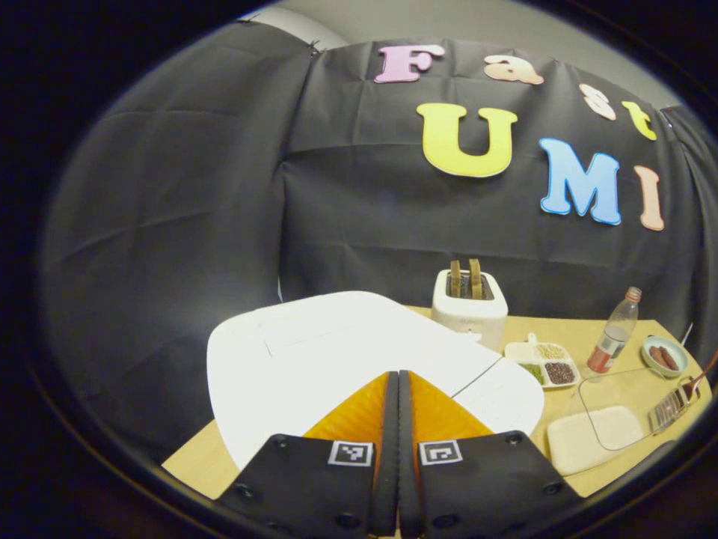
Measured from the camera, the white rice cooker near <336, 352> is 0.22 m away.
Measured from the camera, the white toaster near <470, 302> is 0.32 m away.
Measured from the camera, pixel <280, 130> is 0.77 m away.
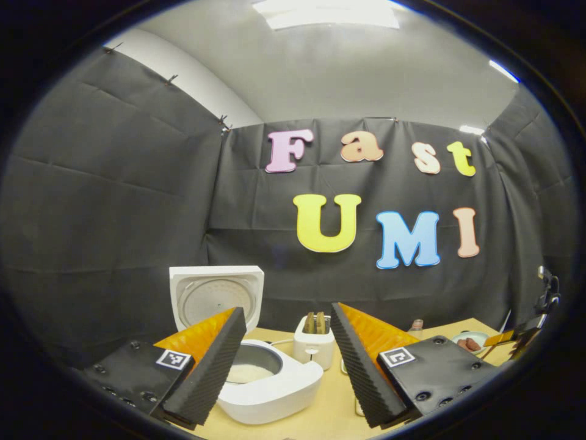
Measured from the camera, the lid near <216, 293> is 0.43 m away.
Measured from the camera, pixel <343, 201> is 0.97 m away.
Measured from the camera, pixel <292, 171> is 1.09 m away.
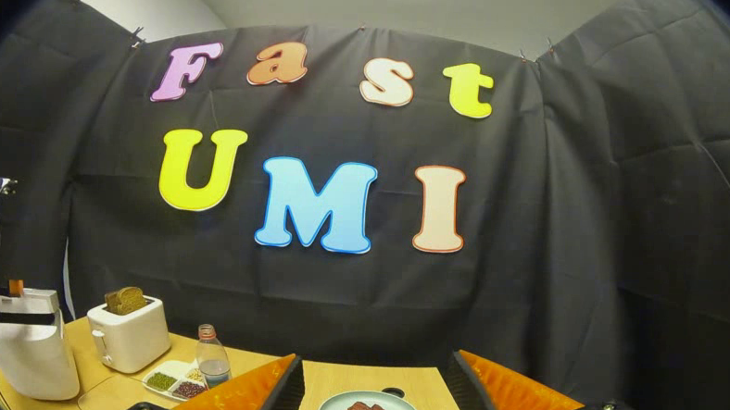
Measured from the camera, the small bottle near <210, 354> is 0.41 m away.
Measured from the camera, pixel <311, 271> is 0.88 m away.
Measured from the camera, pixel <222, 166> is 0.91 m away.
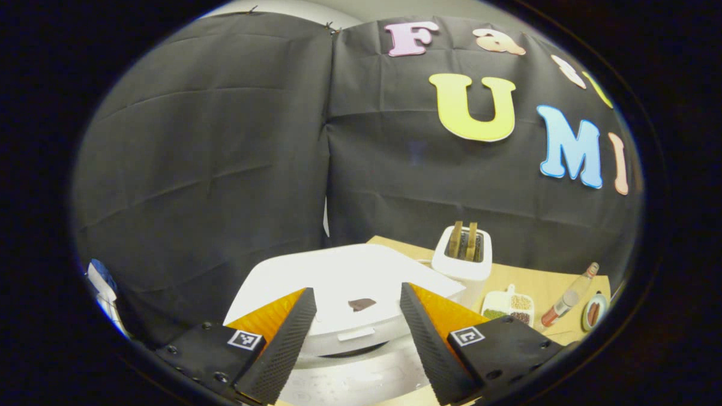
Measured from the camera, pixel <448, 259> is 0.31 m away.
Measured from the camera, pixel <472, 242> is 0.33 m away.
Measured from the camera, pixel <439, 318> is 0.09 m away.
